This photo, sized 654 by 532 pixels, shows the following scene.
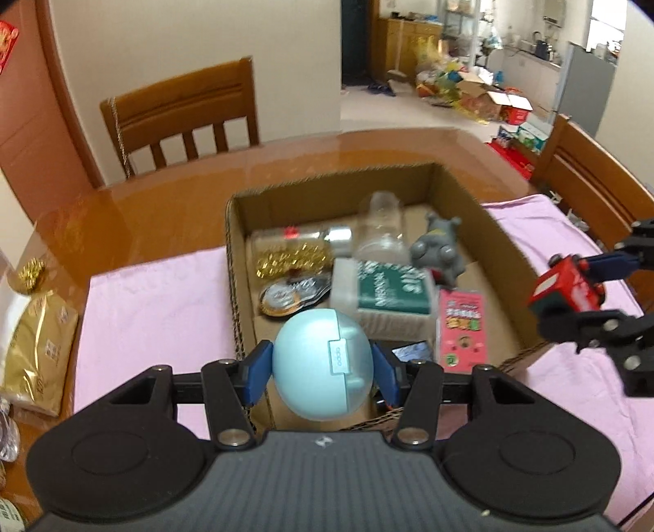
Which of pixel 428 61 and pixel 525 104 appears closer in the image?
pixel 525 104

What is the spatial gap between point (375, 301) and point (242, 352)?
99 millimetres

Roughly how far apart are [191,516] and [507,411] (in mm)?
74

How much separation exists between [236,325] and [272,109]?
6.487 ft

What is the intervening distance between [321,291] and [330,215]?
11.5 centimetres

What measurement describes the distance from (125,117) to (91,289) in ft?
1.593

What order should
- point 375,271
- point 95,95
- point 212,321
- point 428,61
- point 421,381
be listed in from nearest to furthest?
point 421,381 < point 375,271 < point 212,321 < point 95,95 < point 428,61

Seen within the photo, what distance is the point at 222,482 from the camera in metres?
0.045

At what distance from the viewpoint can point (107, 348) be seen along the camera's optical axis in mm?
260

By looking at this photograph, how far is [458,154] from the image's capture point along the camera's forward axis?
0.498m

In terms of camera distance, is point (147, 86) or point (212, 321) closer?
point (212, 321)

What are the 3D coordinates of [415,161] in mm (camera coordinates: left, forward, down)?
(-155, 471, -192)

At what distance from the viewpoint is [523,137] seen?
137.5 centimetres

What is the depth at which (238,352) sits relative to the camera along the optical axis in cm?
18.6

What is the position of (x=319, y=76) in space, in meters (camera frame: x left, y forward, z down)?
(0.022, 1.682, -1.298)

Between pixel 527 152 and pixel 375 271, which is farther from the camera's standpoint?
pixel 527 152

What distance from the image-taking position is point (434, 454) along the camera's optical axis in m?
0.053

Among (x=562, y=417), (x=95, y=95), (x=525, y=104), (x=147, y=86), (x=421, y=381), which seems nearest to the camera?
(x=562, y=417)

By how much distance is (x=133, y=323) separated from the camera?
28.0 cm

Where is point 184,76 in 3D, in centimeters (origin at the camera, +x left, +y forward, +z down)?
(32.7, 54.9, -46.7)

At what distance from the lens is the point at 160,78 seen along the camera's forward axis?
1.374 metres

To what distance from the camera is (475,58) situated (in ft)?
9.493

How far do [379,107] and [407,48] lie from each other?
119.1 cm
